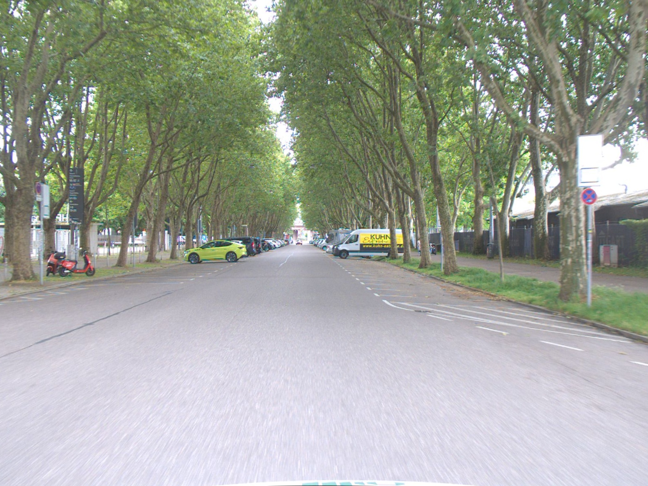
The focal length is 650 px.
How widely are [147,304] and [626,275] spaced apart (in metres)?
19.0

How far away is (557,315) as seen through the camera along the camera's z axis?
16321 millimetres

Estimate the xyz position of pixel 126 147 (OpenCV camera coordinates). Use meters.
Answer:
(-17.64, -8.17, 58.31)

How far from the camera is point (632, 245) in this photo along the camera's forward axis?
3032 centimetres

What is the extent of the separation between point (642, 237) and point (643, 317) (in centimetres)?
1853

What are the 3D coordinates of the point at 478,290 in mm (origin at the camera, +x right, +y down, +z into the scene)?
(5761, 1690, 24460)

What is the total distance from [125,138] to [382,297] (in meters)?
42.9

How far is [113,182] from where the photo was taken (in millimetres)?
59117

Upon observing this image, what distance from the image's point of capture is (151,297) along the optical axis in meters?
18.9

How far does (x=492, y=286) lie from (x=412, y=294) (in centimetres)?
460

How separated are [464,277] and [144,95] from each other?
17.8m

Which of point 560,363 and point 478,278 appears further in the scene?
point 478,278

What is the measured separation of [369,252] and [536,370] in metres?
50.2

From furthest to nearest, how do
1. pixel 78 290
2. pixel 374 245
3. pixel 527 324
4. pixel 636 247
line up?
pixel 374 245 → pixel 636 247 → pixel 78 290 → pixel 527 324

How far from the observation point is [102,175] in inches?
2055

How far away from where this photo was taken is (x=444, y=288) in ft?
82.7

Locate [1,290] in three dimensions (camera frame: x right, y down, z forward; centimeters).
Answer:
(-1122, 159, 2271)

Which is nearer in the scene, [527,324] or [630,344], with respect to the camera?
[630,344]

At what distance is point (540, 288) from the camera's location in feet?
73.0

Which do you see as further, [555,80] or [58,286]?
[58,286]

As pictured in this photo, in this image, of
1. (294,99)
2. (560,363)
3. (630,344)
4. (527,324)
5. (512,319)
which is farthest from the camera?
(294,99)

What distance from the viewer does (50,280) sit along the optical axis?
28322 mm

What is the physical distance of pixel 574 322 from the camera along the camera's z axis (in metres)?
14.7
